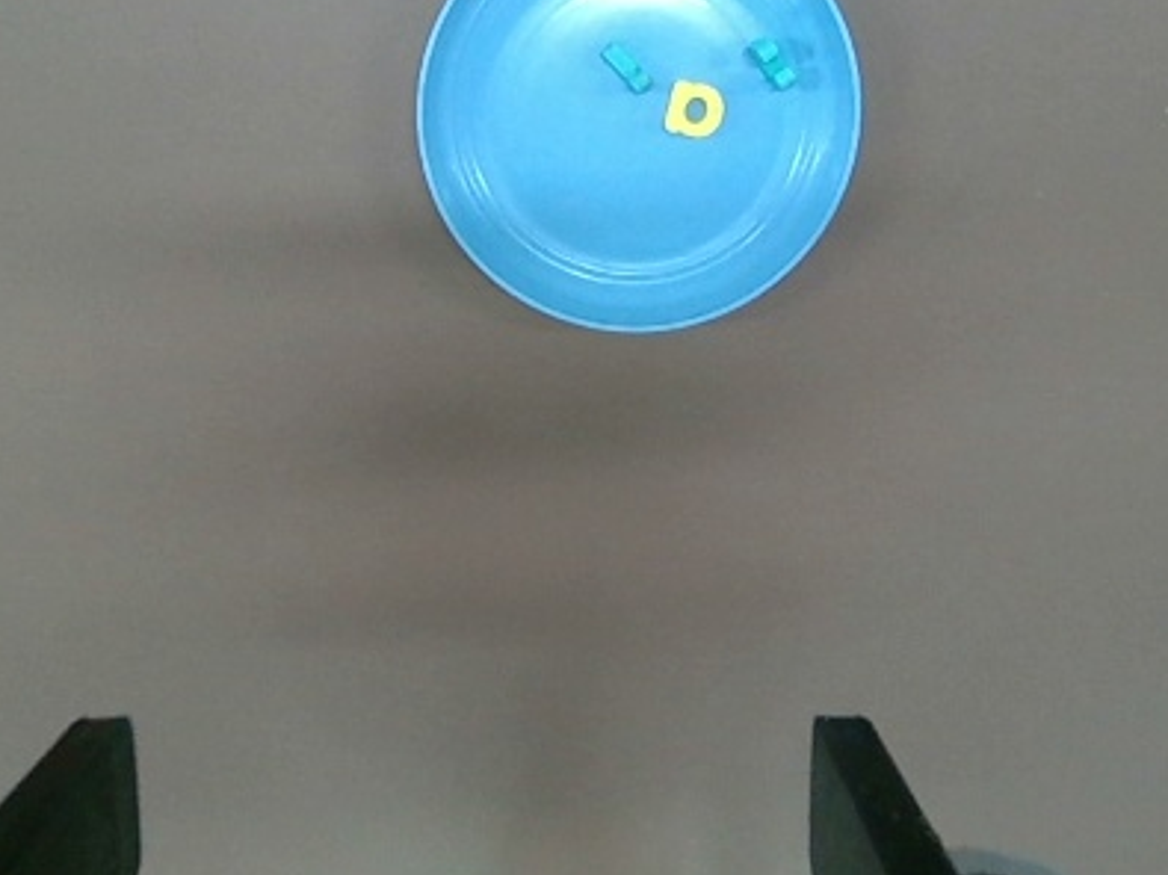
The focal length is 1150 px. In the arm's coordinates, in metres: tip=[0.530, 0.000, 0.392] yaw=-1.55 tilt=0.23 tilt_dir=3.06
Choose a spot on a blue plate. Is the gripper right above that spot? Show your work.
Blue plate: at (560, 208)
Spot straight below the gripper: (546, 180)
Error right in the picture ~ 0.007 m
Error up in the picture ~ -0.013 m
Picture right, in the arm's axes = (cos(yaw), sin(yaw)) = (cos(-1.55), sin(-1.55)) = (0.021, -1.000)
Picture up, in the arm's axes = (-sin(yaw), cos(yaw)) = (1.000, 0.021)
Move = error right * picture right + error up * picture up = 0.007 * (0.021, -1.000) + (-0.013) * (1.000, 0.021) = (-0.013, -0.007) m
Goal = tip + move = (0.530, 0.000) + (-0.013, -0.007) = (0.517, -0.007) m
Length of the move = sqrt((-0.013)**2 + (-0.007)**2) = 0.015 m
Lined up (within 0.02 m)? 0.015 < 0.02, so yes
